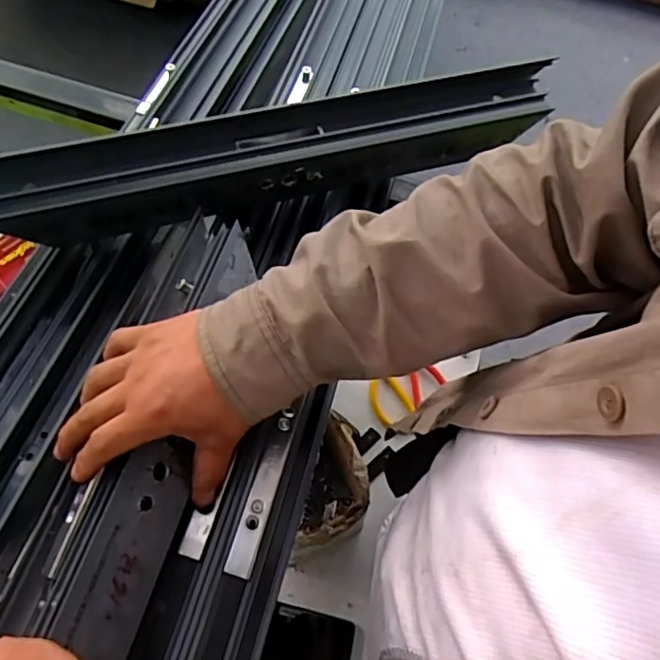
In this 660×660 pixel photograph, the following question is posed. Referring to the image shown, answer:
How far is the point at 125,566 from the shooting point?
1.172 ft

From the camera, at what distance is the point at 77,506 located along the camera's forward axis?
0.369 meters

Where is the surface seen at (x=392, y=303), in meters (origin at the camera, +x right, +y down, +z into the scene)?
(0.036, -0.016, 0.335)

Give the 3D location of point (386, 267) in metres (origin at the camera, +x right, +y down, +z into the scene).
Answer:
(0.032, -0.037, 0.328)

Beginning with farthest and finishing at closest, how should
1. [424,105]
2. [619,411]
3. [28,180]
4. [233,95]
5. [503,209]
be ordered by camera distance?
1. [233,95]
2. [424,105]
3. [28,180]
4. [503,209]
5. [619,411]

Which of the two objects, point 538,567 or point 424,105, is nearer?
point 538,567

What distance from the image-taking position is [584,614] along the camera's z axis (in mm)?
225

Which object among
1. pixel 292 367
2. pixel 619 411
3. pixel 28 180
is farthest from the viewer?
pixel 28 180

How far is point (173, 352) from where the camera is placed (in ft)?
1.184

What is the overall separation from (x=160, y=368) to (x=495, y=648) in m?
0.234

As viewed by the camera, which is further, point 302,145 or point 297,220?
point 297,220

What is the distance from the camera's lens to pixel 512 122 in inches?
21.40

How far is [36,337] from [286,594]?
1.340 ft

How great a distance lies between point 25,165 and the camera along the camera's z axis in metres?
0.446

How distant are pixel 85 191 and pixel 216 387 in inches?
8.66

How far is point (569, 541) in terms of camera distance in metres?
0.245

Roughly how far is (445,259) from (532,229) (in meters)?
0.048

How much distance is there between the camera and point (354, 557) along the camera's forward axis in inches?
28.05

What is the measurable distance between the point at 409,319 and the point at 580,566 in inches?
5.99

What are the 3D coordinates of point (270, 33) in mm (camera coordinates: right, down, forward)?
(-88, -435, 803)

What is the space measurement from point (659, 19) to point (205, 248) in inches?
97.99

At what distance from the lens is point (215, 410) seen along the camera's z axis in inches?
14.18

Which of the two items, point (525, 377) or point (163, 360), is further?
point (163, 360)
